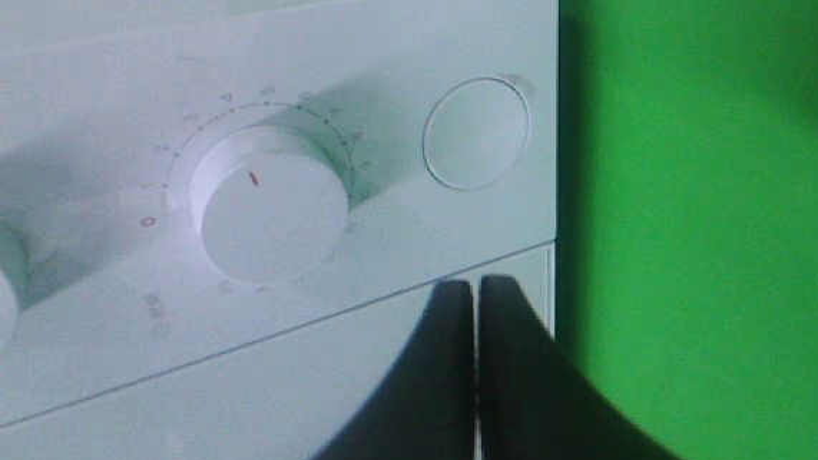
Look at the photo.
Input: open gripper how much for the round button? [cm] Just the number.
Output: 3.6
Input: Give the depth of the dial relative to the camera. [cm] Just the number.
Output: 17.6
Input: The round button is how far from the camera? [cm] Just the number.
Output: 21.2
